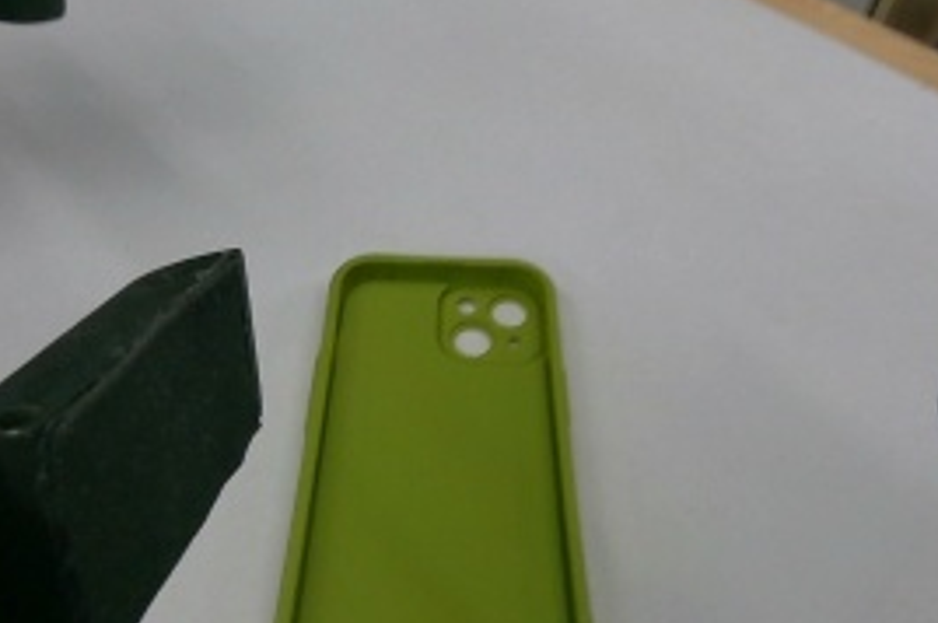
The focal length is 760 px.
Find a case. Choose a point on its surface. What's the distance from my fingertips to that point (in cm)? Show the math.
Where the fingertips would meet: pixel (594, 275), depth ~ 11.2 cm
Case: pixel (442, 495), depth ~ 21.4 cm
Forward = object depth - fingertip depth = 21.4 - 11.2 = 10.2 cm
Right of the fingertips ~ -3.4 cm
Down from the fingertips ~ 6.8 cm
Straight-line distance = sqrt(forward**2 + right**2 + down**2) = sqrt(10.2**2 + (-3.4)**2 + 6.8**2) = 12.7 cm
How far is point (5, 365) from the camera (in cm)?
22.9
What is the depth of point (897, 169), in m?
0.361
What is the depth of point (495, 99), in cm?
36.3
